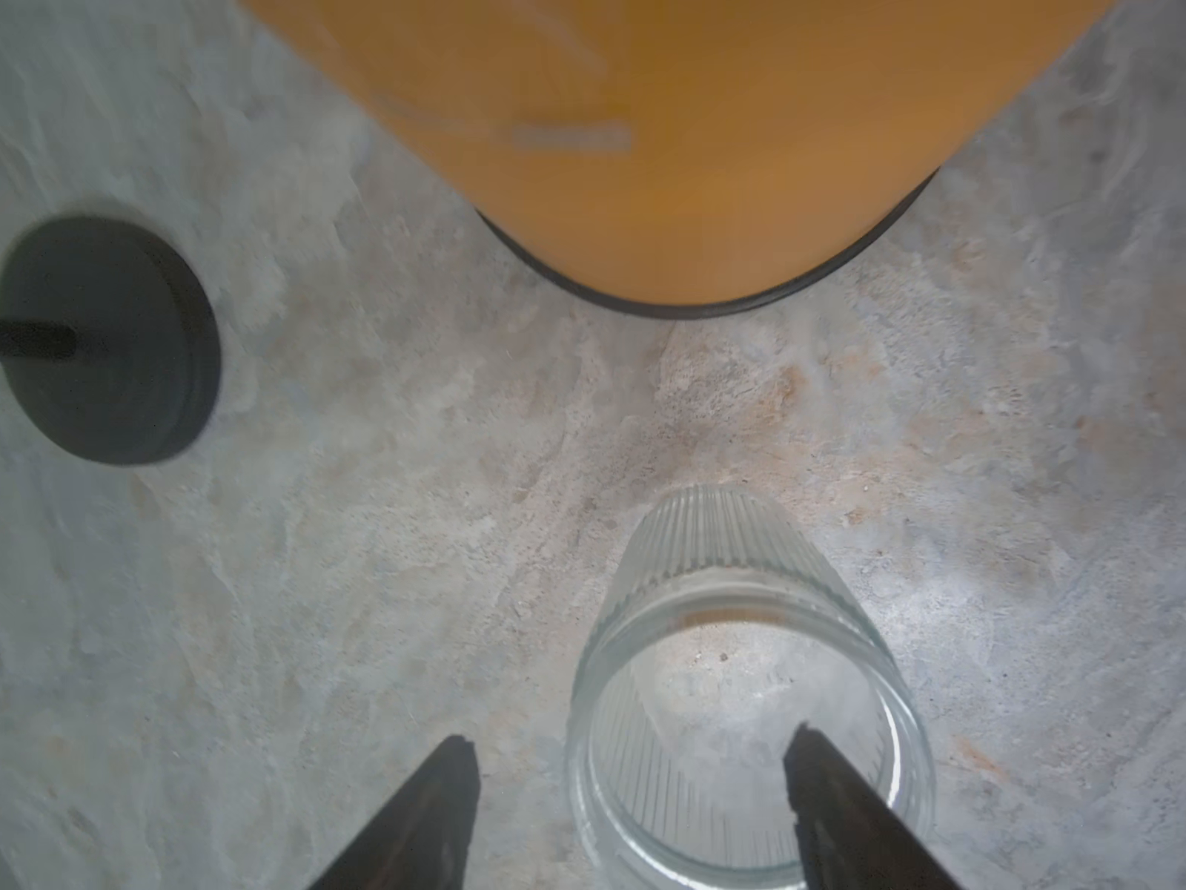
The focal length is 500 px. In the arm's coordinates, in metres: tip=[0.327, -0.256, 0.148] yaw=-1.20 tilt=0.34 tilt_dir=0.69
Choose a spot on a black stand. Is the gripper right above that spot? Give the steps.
Black stand: at (103, 335)
Spot straight below the gripper: (669, 535)
Offset right in the image ≈ -0.263 m
Offset up in the image ≈ 0.088 m
Image right, in the arm's axes = (cos(yaw), sin(yaw)) = (cos(-1.20), sin(-1.20)) = (0.362, -0.932)
Image up, in the arm's axes = (-sin(yaw), cos(yaw)) = (0.932, 0.362)
Move = offset right · image right + offset up · image up = -0.263 · (0.362, -0.932) + 0.088 · (0.932, 0.362) = (-0.013, 0.277) m
New position = tip + move = (0.327, -0.256) + (-0.013, 0.277) = (0.314, 0.021) m
Length of the move = √((-0.013)² + 0.277²) = 0.277 m
Lined up (within 0.02 m)? 0.277 ≥ 0.02, so no
